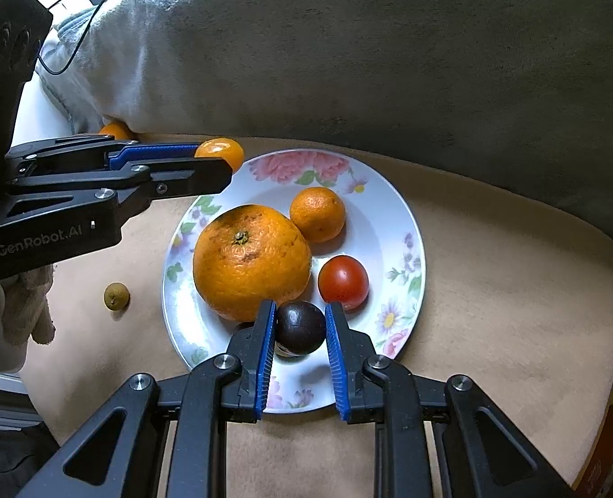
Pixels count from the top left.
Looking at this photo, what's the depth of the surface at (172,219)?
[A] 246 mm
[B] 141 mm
A
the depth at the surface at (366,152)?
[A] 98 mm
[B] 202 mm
B
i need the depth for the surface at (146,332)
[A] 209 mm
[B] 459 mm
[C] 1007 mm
A
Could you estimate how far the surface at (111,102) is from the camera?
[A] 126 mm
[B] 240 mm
B
